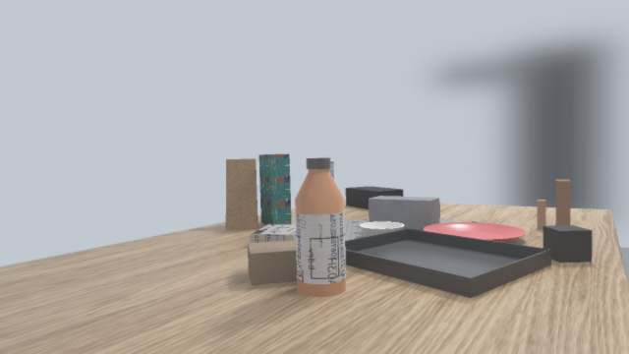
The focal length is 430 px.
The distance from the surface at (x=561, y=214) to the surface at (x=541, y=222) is 4.5cm.
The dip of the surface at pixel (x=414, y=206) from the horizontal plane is 90 degrees.
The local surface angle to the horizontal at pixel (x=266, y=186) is 90 degrees.
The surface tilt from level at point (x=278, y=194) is 90 degrees.
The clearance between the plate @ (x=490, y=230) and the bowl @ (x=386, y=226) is 3.7cm.
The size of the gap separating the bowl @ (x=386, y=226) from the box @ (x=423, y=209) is 6.9cm.
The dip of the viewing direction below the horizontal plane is 3 degrees.
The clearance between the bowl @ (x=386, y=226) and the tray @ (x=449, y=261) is 1.0cm.
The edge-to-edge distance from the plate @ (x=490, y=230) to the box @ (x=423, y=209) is 1.5cm.
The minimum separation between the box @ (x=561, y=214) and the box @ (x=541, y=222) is 1.8cm.
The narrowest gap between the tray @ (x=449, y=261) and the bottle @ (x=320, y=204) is 6.8cm.
